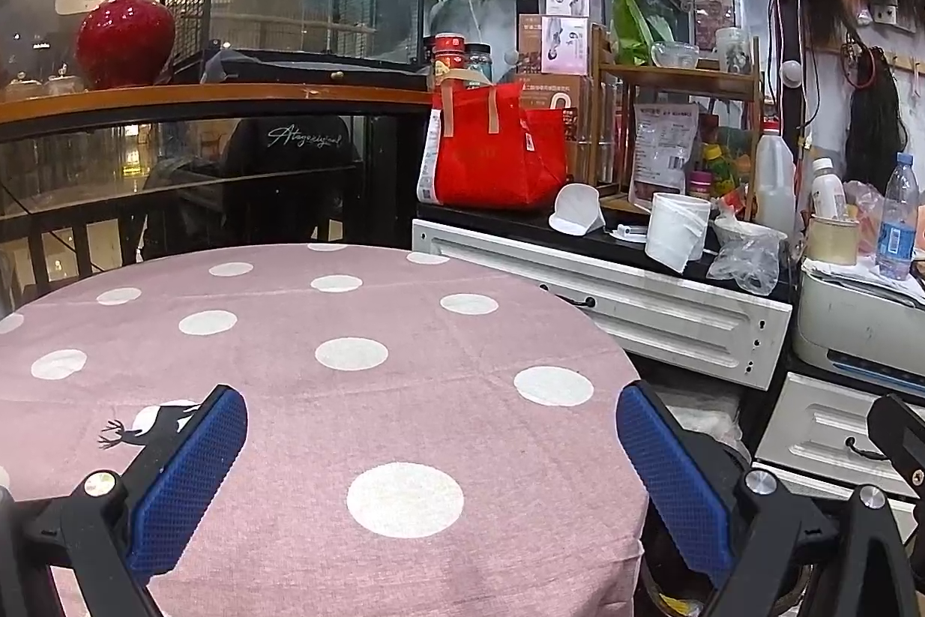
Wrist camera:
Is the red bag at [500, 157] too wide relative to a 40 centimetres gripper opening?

no

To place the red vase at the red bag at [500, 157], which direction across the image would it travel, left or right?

right

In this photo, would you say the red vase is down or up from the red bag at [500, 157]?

up

